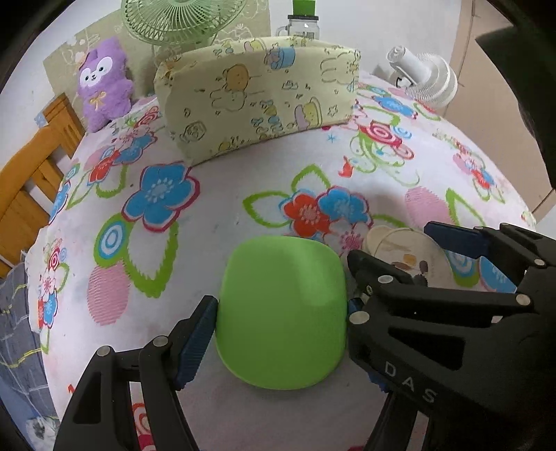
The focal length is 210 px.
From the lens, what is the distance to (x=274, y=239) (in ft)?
0.448

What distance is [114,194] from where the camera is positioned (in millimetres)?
185

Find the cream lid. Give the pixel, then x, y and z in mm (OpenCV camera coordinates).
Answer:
(399, 250), at (84, 5, 135)

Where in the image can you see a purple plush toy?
(102,83)

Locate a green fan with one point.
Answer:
[180, 17]

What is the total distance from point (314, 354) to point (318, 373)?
11 mm

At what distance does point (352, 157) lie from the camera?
7.67 inches

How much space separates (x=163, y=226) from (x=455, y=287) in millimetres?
249

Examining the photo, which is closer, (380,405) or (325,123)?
(380,405)

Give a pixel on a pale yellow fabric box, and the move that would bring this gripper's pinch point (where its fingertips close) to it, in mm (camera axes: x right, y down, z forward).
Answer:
(256, 93), offset (-20, -164, 21)

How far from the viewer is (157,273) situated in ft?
0.460

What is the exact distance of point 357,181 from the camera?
0.179 metres

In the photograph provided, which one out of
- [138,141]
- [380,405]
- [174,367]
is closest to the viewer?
[174,367]

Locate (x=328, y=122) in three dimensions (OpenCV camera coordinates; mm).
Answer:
(55, -139, 213)

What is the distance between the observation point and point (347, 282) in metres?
0.133

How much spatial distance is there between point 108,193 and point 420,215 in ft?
1.084

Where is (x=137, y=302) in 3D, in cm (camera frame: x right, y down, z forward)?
(-10.8, 4.5, 12.9)

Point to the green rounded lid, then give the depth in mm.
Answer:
[281,312], 112 mm

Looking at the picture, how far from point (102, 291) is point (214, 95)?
0.620ft

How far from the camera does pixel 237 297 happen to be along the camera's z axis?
118 millimetres

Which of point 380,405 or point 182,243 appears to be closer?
point 380,405

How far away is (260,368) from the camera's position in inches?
3.84

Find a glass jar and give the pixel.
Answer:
(302, 26)
